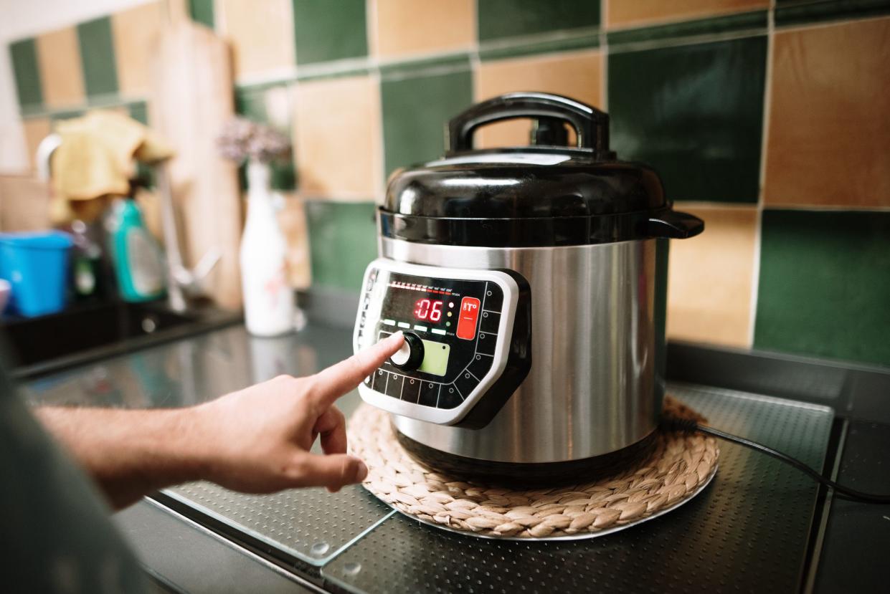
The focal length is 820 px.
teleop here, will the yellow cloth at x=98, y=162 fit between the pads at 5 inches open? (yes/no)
no
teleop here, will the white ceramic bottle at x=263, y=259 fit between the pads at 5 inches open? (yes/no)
yes
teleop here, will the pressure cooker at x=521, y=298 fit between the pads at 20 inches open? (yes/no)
yes
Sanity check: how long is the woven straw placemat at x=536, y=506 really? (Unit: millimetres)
302 millimetres
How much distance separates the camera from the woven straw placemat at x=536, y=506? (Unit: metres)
0.713 metres
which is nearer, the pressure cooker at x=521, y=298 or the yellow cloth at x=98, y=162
the pressure cooker
